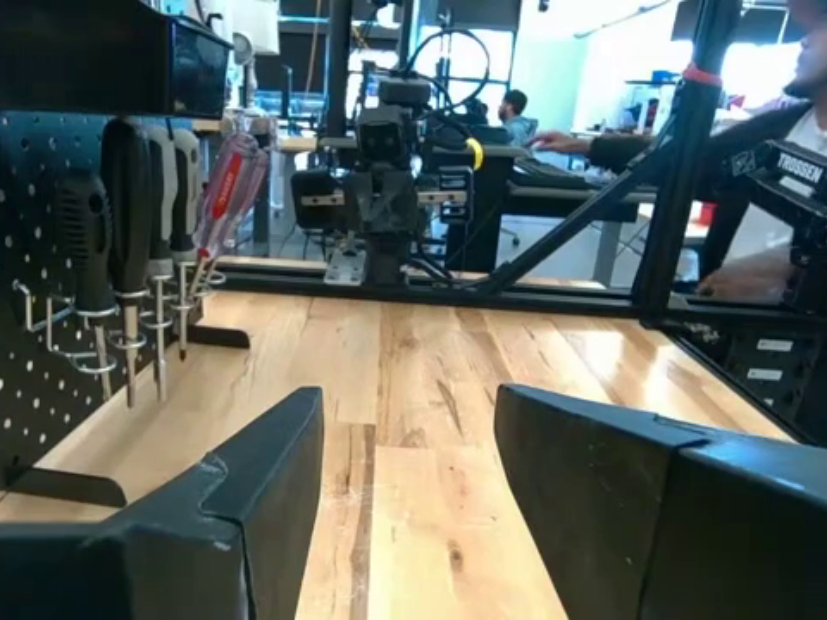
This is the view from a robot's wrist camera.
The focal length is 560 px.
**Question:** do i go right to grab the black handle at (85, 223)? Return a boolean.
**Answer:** False

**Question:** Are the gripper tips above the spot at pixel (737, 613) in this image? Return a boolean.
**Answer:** True.

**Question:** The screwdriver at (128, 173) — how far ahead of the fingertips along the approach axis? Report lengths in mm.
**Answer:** 239 millimetres.

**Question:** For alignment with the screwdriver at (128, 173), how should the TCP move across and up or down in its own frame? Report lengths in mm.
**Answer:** Left: 152 millimetres; up: 23 millimetres.

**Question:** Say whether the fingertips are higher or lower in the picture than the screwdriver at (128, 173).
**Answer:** Lower.

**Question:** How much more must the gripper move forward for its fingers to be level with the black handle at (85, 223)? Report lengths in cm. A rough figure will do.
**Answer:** 20 centimetres.

